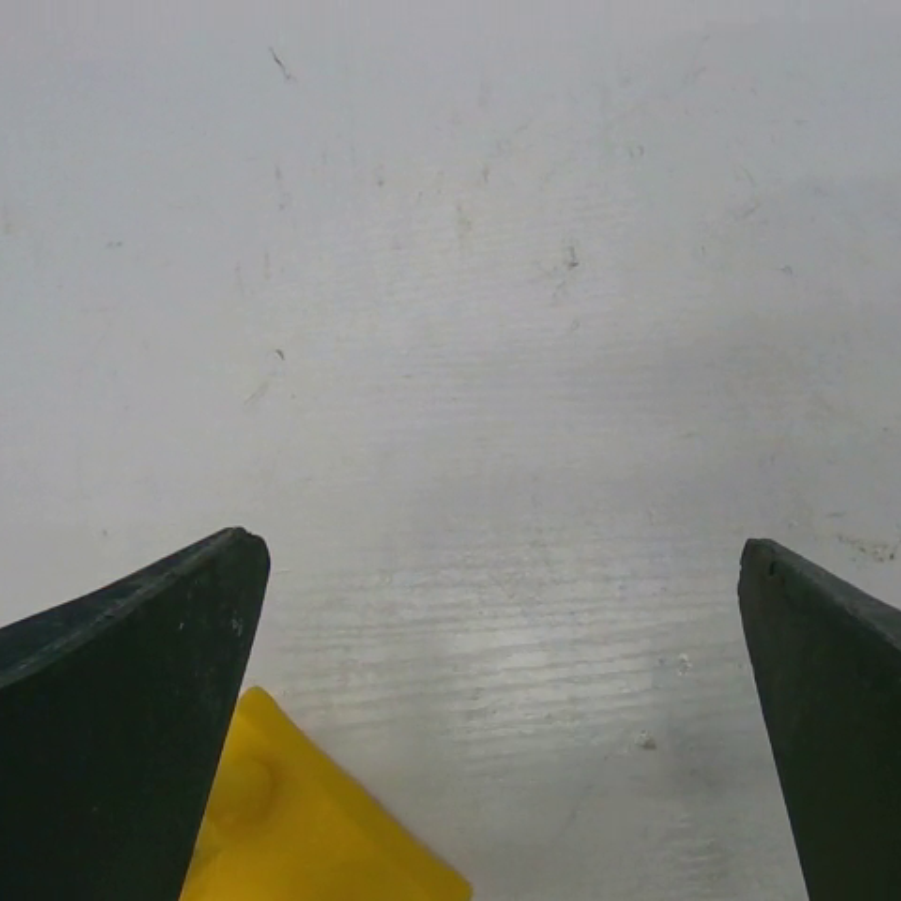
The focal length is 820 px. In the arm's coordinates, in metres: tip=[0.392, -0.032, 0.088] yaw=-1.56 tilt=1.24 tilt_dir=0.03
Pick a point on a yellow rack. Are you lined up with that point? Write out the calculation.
Yellow rack: pixel (320, 830)
Where the gripper would land, going straight down: (520, 623)
Offset right in the picture ≈ -0.048 m
Offset up in the picture ≈ -0.052 m
Picture right, in the arm's axes = (cos(yaw), sin(yaw)) = (cos(-1.56), sin(-1.56)) = (0.011, -1.000)
Picture up, in the arm's axes = (-sin(yaw), cos(yaw)) = (1.000, 0.011)
Move = offset right · picture right + offset up · picture up = -0.048 · (0.011, -1.000) + (-0.052) · (1.000, 0.011) = (-0.053, 0.047) m
Goal = tip + move = (0.392, -0.032) + (-0.053, 0.047) = (0.339, 0.015) m
Length of the move = √((-0.053)² + 0.047²) = 0.071 m
Lined up (within 0.02 m)? 0.071 ≥ 0.02, so no
